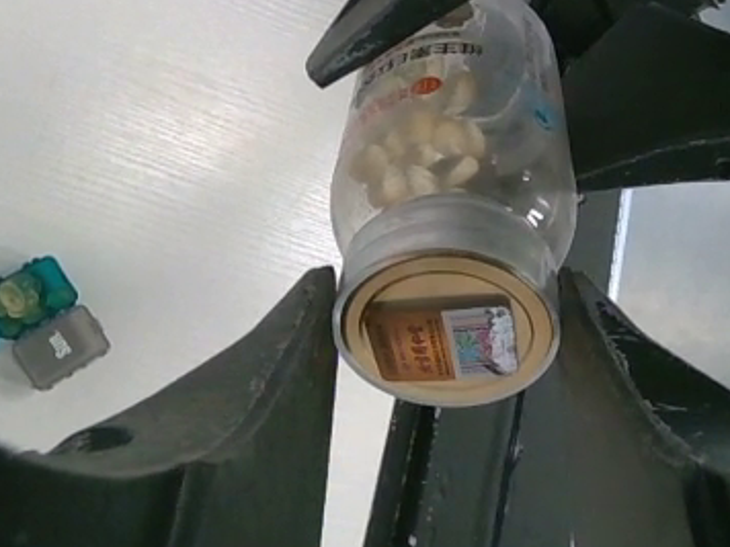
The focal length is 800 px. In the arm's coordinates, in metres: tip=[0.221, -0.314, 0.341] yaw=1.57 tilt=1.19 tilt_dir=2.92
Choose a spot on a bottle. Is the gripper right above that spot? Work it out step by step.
Bottle: at (452, 183)
Where the gripper would land: (162, 357)
Offset right in the picture ≈ 0.000 m
Offset up in the picture ≈ 0.019 m
Picture right, in the arm's axes = (cos(yaw), sin(yaw)) = (cos(1.57), sin(1.57)) = (0.001, 1.000)
Picture up, in the arm's axes = (-sin(yaw), cos(yaw)) = (-1.000, 0.001)
Move = offset right × picture right + offset up × picture up = 0.000 × (0.001, 1.000) + 0.019 × (-1.000, 0.001) = (-0.019, 0.000) m
New position = tip + move = (0.221, -0.314) + (-0.019, 0.000) = (0.202, -0.314) m
Distance to move = √((-0.019)² + 0.000²) = 0.019 m
Lined up (within 0.02 m)? 0.019 < 0.02, so yes
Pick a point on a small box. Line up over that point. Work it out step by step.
Small box: at (66, 343)
Where the gripper would land: (162, 357)
Offset right in the picture ≈ -0.049 m
Offset up in the picture ≈ 0.005 m
Picture right, in the arm's axes = (cos(yaw), sin(yaw)) = (cos(1.57), sin(1.57)) = (0.001, 1.000)
Picture up, in the arm's axes = (-sin(yaw), cos(yaw)) = (-1.000, 0.001)
Move = offset right × picture right + offset up × picture up = -0.049 × (0.001, 1.000) + 0.005 × (-1.000, 0.001) = (-0.005, -0.049) m
New position = tip + move = (0.221, -0.314) + (-0.005, -0.049) = (0.216, -0.363) m
Distance to move = √((-0.005)² + (-0.049)²) = 0.049 m
Lined up already (within 0.02 m)? 0.049 ≥ 0.02, so no
